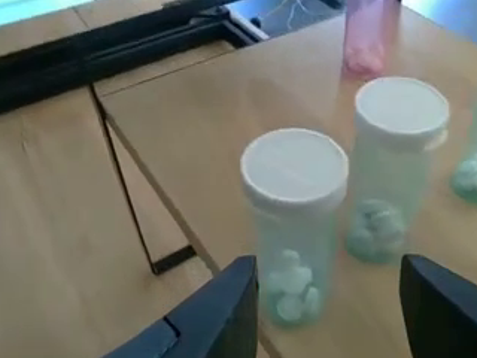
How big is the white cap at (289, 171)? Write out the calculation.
Physical size ≈ 2.5 cm
Edges: (242, 171), (348, 171)
Size in the image = 348 − 242 = 106 px
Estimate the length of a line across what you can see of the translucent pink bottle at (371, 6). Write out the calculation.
Physical size ≈ 2.6 cm
Edges: (346, 6), (399, 8)
Size in the image = √((399 − 346)² + (8 − 6)²) = 53 px
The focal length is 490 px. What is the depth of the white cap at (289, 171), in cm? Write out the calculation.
Depth = focal length × physical size ÷ size in the image = 490 × 2.5 ÷ 106 = 11.6 cm
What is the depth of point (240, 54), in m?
0.269
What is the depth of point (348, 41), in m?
0.244
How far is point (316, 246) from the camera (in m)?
0.127
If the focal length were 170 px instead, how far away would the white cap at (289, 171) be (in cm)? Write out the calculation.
Depth = focal length × physical size ÷ size in the image = 170 × 2.5 ÷ 106 = 4.0 cm
